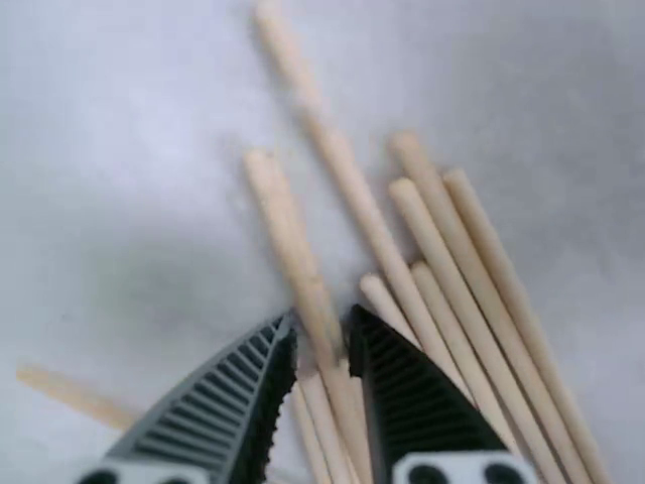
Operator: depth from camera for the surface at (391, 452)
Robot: 8.8 centimetres
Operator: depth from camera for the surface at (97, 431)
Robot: 16.7 centimetres
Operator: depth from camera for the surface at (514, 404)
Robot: 15.0 centimetres
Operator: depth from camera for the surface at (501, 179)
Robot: 12.4 centimetres
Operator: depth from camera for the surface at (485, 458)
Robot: 8.0 centimetres
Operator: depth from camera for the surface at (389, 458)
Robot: 8.7 centimetres
